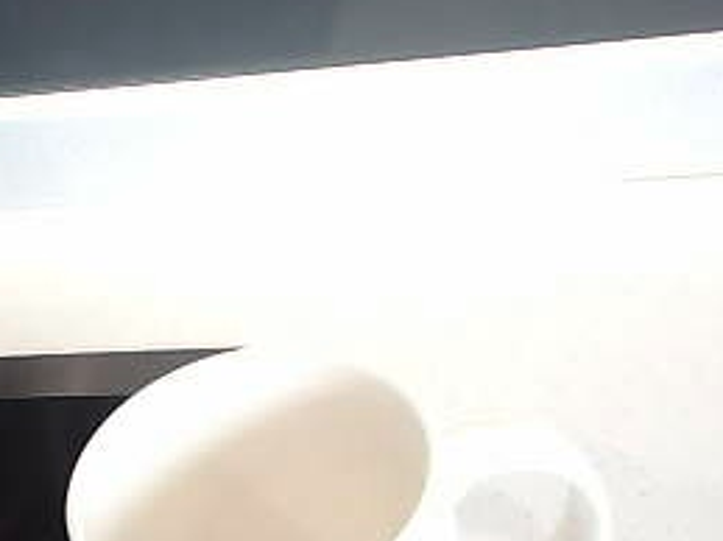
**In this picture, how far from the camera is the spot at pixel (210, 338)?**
48.1 centimeters

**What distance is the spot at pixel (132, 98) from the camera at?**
53.6 centimeters

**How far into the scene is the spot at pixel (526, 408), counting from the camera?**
42.7 centimeters

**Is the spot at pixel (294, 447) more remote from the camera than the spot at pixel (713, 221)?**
No

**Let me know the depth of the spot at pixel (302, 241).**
52.7 centimeters

